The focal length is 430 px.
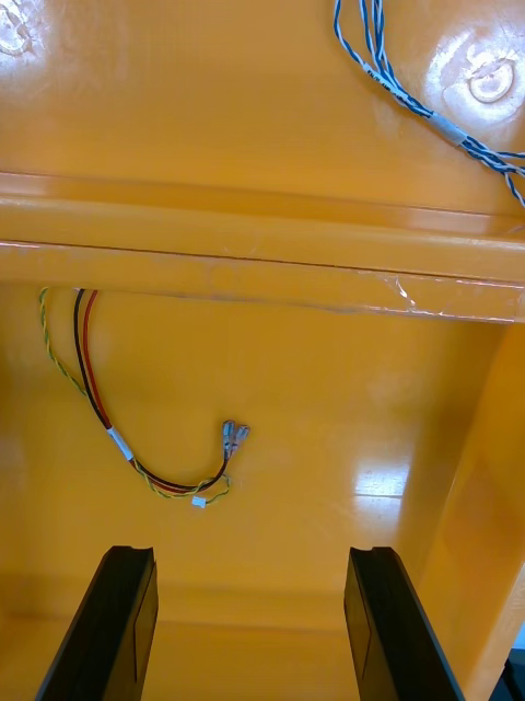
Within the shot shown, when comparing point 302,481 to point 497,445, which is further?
point 302,481

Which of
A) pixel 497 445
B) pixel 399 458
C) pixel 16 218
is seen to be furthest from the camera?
pixel 399 458

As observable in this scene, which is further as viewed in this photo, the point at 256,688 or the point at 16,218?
the point at 256,688

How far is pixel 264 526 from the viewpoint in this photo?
0.928 ft

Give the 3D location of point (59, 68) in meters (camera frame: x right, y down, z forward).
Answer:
(-0.084, -0.122, 0.185)

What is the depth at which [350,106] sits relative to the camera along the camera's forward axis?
0.626 ft

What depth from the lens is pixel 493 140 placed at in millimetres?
196

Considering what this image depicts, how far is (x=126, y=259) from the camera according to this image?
152 millimetres

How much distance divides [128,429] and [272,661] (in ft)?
0.660

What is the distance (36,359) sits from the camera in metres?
0.237

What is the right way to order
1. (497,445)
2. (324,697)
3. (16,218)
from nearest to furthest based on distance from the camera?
(16,218) → (497,445) → (324,697)

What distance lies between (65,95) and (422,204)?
171 mm

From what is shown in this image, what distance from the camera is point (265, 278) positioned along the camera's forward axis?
0.155 metres

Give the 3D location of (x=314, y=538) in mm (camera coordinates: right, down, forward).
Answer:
(41, 125, 287)

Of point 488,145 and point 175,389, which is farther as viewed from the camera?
point 175,389

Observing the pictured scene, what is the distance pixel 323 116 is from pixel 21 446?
24.5 centimetres

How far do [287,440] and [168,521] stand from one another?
9.8 cm

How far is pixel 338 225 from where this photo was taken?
0.150m

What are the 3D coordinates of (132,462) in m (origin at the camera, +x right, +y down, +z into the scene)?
(-0.073, 0.068, 0.262)

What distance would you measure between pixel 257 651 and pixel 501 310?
0.950 feet

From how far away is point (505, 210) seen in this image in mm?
208

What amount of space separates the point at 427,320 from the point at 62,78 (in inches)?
8.19

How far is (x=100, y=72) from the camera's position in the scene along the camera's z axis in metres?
0.185
